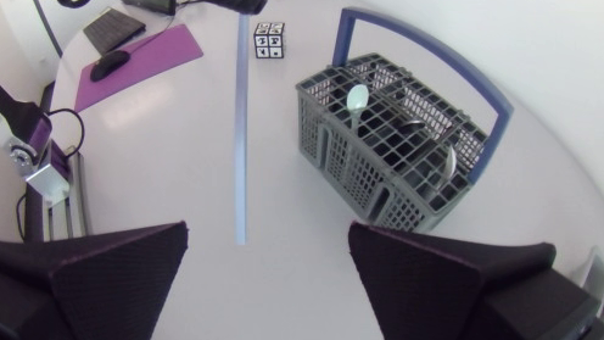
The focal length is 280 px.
With the spot at (375, 251) set to zero depth, the spot at (129, 155) sits at 32.1 cm.
Of the two, the spot at (407, 258) and the spot at (342, 245), the one nearest the camera is the spot at (407, 258).
Measured from the camera, the spot at (406, 240) is 7.2 cm away.
Measured from the camera, the spot at (495, 112) is 48.3 cm away.
In this image, the depth of the spot at (67, 134) is roughly 44.1 cm.
